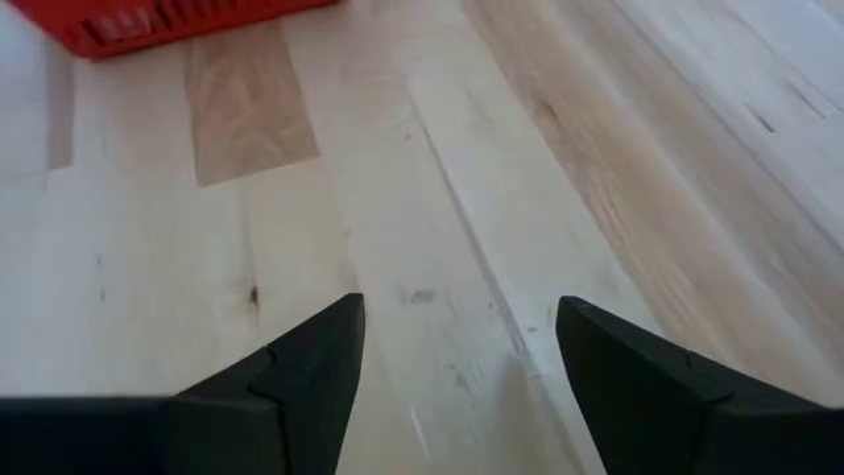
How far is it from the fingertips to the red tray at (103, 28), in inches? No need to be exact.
7 in
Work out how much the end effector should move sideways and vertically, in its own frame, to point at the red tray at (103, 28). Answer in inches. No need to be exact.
left by 6 in / up by 3 in
